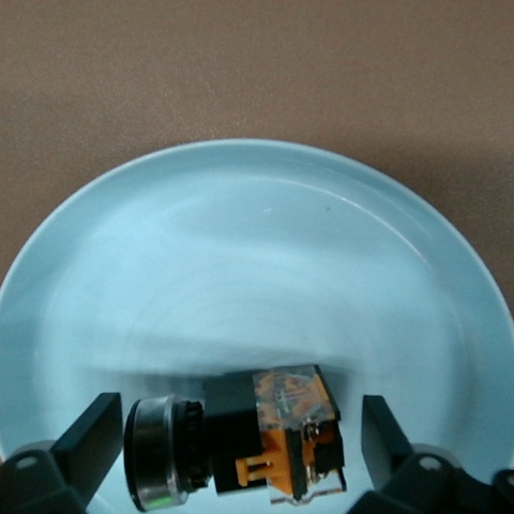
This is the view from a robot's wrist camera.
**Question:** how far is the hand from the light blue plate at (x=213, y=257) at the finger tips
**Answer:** approx 68 millimetres

